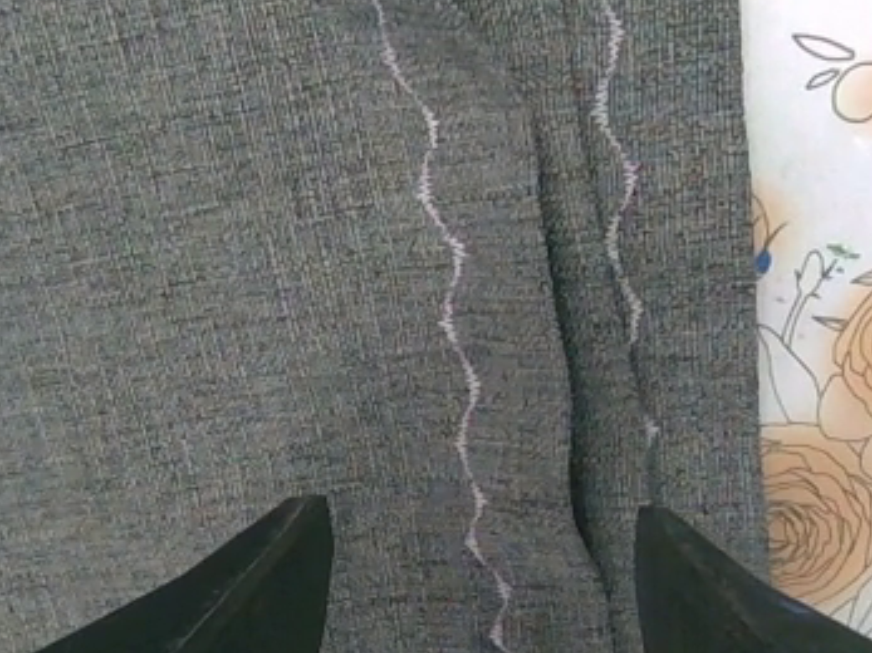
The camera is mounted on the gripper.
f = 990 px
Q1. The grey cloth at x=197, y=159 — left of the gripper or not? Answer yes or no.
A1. Yes

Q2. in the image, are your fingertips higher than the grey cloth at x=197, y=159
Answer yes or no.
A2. No

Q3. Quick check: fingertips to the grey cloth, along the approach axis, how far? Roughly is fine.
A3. 6 cm

